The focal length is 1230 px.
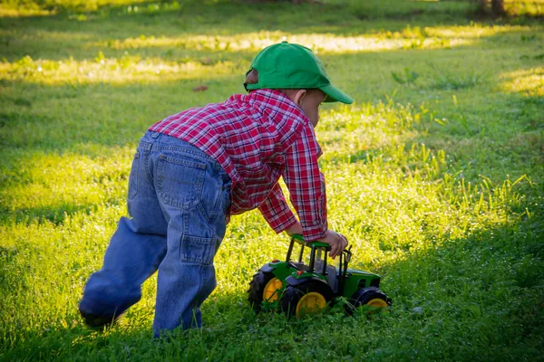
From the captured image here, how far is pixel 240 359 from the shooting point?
544 cm

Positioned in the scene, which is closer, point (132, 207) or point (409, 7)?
point (132, 207)

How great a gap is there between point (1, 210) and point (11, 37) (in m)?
18.7

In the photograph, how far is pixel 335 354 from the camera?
550 centimetres

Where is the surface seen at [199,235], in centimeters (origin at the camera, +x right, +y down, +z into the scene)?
(-33, 25, 556)

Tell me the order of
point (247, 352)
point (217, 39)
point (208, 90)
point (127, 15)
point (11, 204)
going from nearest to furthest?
point (247, 352)
point (11, 204)
point (208, 90)
point (217, 39)
point (127, 15)

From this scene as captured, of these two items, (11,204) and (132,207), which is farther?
(11,204)

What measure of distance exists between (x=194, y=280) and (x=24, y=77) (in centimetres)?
1518

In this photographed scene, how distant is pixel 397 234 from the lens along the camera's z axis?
8422 millimetres

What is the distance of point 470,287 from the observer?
22.1 feet

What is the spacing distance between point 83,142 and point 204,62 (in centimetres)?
1007

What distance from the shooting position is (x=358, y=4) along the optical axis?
41937 mm

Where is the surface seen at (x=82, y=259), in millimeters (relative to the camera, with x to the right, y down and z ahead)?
(-1206, 498, 7820)

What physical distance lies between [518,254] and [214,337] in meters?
2.57

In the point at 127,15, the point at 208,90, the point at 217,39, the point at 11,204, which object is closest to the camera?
the point at 11,204

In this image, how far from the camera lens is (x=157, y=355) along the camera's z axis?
17.3 feet

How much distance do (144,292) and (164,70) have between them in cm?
1545

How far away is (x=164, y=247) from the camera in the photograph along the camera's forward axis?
20.6 ft

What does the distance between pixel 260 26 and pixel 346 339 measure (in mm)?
29647

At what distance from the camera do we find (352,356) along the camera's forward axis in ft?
18.1

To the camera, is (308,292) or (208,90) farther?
(208,90)

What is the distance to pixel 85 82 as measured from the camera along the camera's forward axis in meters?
19.9

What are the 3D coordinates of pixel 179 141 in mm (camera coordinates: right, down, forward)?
(-426, -182, 5695)
